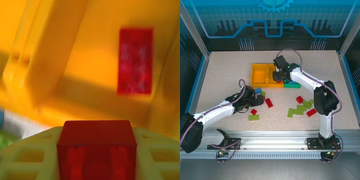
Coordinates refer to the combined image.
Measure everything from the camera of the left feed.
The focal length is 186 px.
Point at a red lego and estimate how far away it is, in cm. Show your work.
Position in the image: (96, 145)
Edge pixels: (57, 150), (136, 150)
Size in pixels = 136 − 57 = 79 px
Physical size ≈ 2.8 cm
Depth = focal length × physical size / size in pixels = 186 × 2.8 / 79 = 6.6 cm
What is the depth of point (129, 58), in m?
0.18
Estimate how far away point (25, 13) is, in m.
0.13
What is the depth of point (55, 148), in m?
0.07
